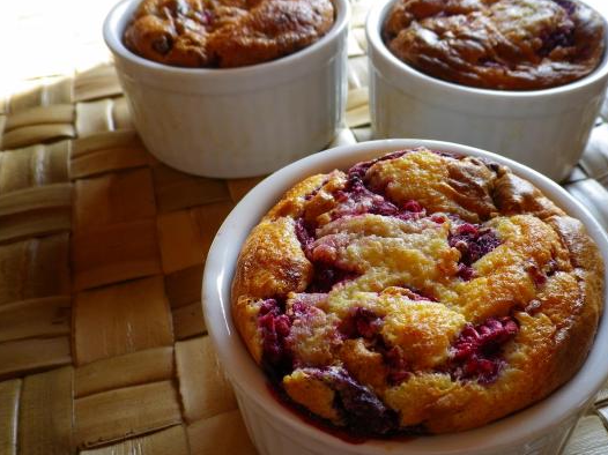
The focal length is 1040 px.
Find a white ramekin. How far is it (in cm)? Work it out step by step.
Position in the image: (484, 110)
Edges: (371, 84), (591, 126)
Apparent size = sqrt((591 - 371)^2 + (126 - 84)^2) = 224 px
True size ≈ 7.4 cm
Depth = focal length * true size / apparent size = 1040 * 7.4 / 224 = 34.4 cm
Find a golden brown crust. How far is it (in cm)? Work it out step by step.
Position in the image: (420, 295)
Edges: (232, 295), (600, 291)
Apparent size = sqrt((600 - 232)^2 + (295 - 291)^2) = 368 px
True size ≈ 9.3 cm
Depth = focal length * true size / apparent size = 1040 * 9.3 / 368 = 26.3 cm
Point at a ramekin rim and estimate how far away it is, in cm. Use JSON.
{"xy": [472, 90], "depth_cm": 33.7}
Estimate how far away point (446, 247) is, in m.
0.270
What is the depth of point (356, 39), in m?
0.435
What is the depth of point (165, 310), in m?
0.320
